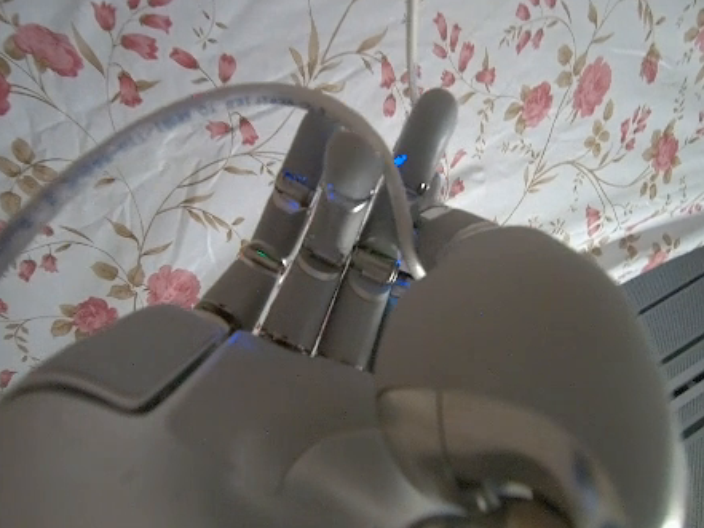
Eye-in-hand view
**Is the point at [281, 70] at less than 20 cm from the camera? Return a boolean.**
false

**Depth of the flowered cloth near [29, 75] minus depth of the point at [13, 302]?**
-6.8 cm

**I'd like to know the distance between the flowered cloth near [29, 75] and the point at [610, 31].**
63.2 cm

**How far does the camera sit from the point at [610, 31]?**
46.2 cm

